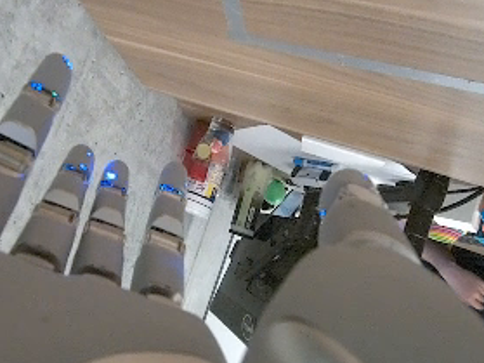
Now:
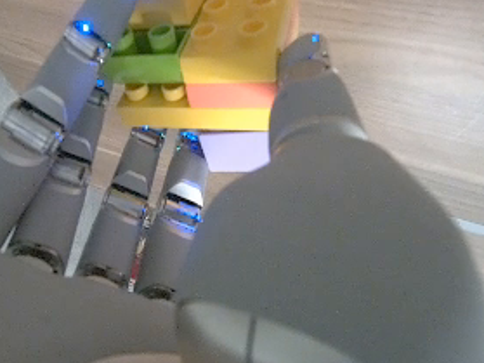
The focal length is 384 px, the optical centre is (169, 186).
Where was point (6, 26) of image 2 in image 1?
out of view
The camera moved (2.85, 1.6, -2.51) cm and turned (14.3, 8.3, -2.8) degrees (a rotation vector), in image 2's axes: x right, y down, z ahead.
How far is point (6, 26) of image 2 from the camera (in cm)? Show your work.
Match in image 1: out of view, so can't triangulate
Depth ~ 41.8 cm
